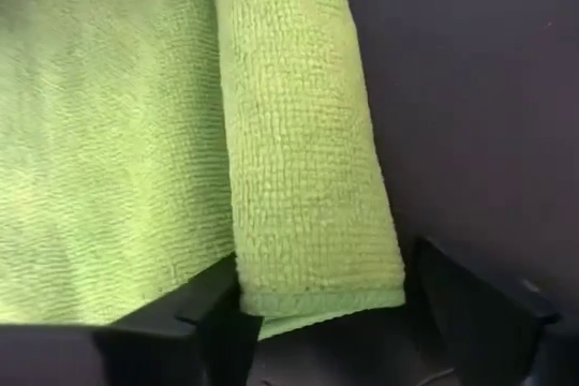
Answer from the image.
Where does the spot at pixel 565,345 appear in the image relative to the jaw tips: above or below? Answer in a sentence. The spot at pixel 565,345 appears below the jaw tips in the image.
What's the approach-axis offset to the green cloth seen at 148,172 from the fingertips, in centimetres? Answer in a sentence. It's 2.1 centimeters.
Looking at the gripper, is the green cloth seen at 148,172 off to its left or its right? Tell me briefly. Left, that's it.
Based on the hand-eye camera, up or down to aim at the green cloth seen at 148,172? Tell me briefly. Direction: up.
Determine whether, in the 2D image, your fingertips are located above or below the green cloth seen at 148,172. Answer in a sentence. In the 2D image, the fingertips are below the green cloth seen at 148,172.
